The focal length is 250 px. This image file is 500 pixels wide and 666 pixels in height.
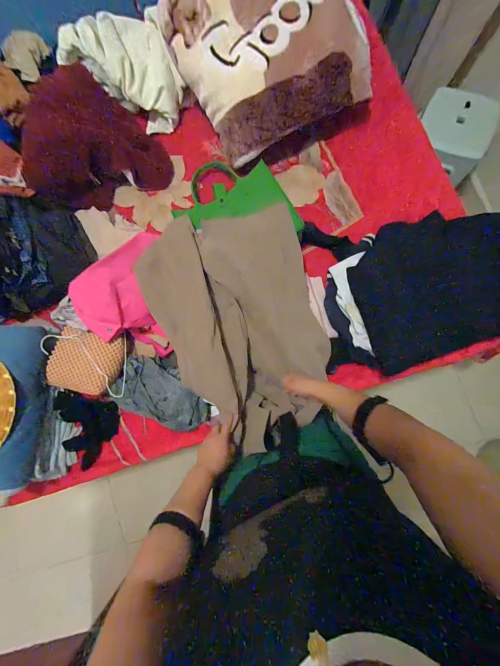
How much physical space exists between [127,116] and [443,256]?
107.6 centimetres

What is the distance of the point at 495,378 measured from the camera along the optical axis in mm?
411

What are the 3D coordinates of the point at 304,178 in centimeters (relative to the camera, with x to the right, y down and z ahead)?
(18.1, -51.2, 81.2)

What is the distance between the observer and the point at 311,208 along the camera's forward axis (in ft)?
2.682

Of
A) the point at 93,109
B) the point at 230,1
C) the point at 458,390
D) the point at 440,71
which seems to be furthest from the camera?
the point at 440,71

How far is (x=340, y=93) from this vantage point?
69.7 cm

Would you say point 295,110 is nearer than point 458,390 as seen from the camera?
No

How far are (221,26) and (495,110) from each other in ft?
2.827

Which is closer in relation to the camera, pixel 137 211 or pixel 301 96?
pixel 301 96

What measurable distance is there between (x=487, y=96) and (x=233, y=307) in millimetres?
1060

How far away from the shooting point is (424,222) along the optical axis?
532 millimetres

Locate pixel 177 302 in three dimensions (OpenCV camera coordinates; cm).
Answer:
(-19.2, -8.1, 65.1)

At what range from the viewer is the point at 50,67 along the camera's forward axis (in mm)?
857

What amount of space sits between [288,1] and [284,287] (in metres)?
0.701

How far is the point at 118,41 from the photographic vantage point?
0.792 metres

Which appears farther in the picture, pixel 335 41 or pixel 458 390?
pixel 335 41

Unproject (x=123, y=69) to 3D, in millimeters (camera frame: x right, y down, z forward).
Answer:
(-404, -843, 787)

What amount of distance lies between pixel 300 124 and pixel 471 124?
2.094 feet

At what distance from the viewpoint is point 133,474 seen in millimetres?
750

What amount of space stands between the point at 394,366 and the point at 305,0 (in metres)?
0.934

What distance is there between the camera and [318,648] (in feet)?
0.511

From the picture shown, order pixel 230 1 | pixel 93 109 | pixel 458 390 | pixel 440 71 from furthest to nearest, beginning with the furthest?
1. pixel 440 71
2. pixel 93 109
3. pixel 230 1
4. pixel 458 390

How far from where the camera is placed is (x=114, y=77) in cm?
78.7
